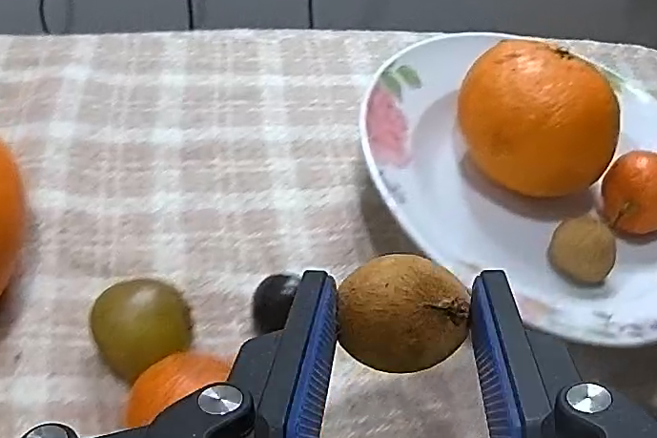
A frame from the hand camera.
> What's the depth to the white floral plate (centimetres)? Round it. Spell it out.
twenty-four centimetres
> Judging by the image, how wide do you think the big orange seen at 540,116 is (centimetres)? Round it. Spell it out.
seven centimetres
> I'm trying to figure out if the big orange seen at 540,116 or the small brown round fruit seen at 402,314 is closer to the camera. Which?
the small brown round fruit
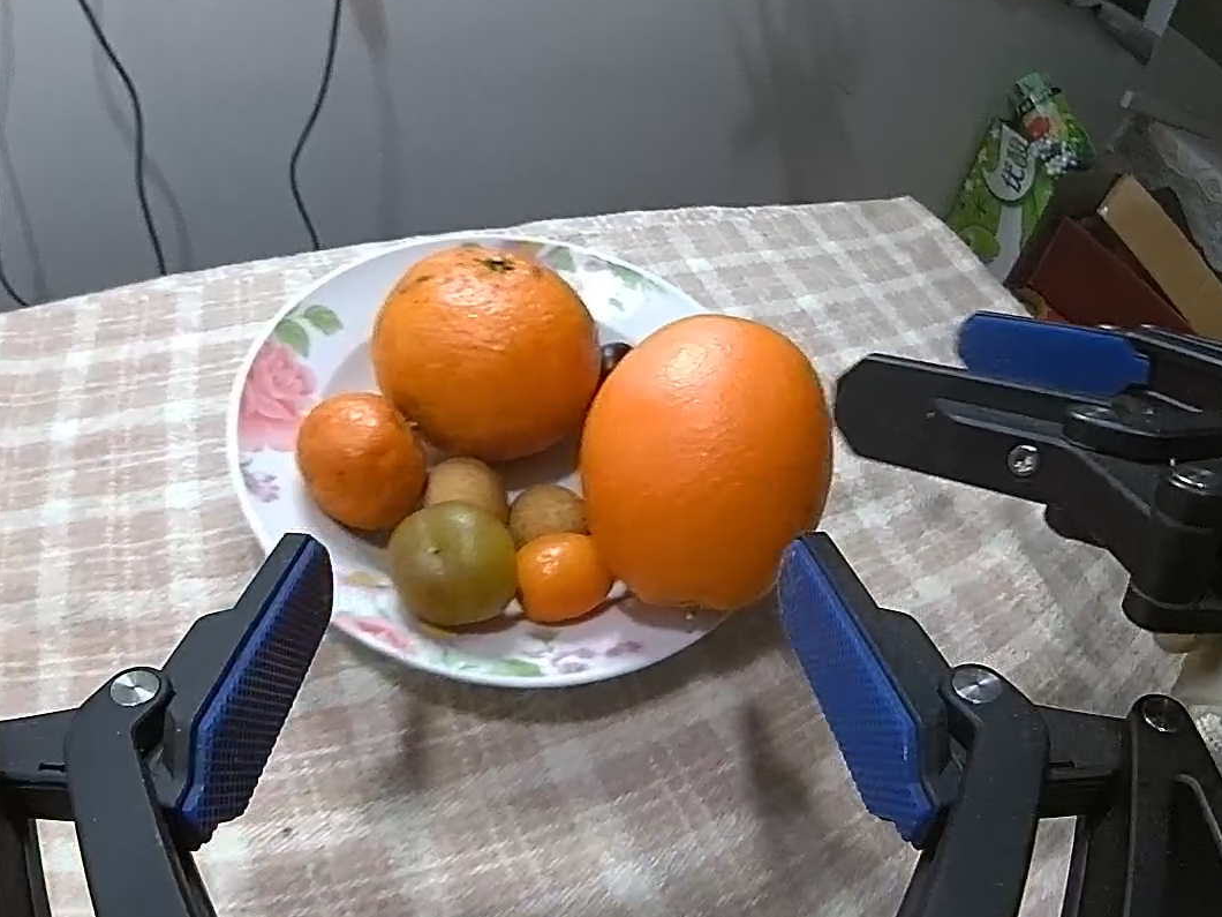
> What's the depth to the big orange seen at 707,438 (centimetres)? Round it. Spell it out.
sixteen centimetres
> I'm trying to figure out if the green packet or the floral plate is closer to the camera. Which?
the floral plate
